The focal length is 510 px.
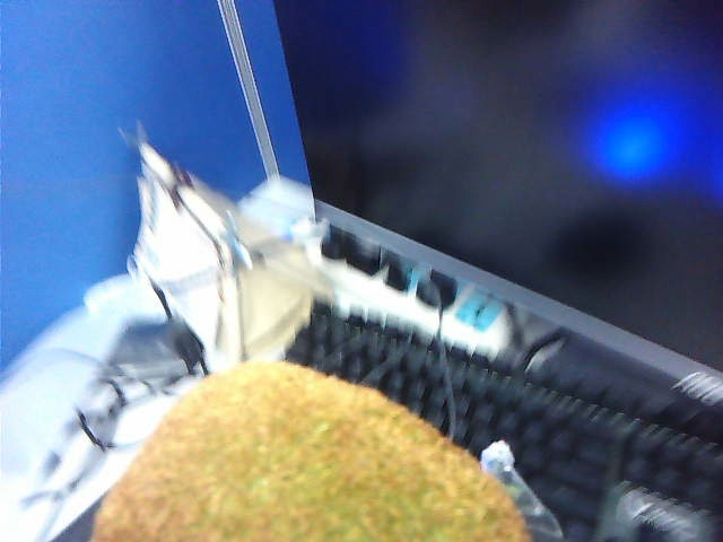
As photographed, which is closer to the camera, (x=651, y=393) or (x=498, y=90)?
(x=498, y=90)

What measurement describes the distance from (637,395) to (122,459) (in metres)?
0.435

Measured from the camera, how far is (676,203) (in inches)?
9.44

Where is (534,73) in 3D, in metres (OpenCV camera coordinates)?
(0.078, -0.092, 0.242)

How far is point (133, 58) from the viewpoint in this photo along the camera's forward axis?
511mm

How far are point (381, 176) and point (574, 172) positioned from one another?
0.461 ft

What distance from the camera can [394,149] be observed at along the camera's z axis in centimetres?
33.7

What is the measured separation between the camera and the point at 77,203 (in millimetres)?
518

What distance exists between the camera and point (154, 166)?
0.515 meters

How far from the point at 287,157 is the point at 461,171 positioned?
0.452 m

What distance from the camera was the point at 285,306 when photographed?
488 millimetres

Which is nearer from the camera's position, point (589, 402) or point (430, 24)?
point (430, 24)

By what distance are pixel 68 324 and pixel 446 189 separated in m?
0.452

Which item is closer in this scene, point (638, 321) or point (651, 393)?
point (638, 321)

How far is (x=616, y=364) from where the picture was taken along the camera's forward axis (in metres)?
0.420

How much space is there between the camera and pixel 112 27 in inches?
19.01

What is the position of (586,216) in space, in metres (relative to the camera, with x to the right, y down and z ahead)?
(0.117, -0.028, 0.276)

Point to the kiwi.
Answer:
[305, 459]
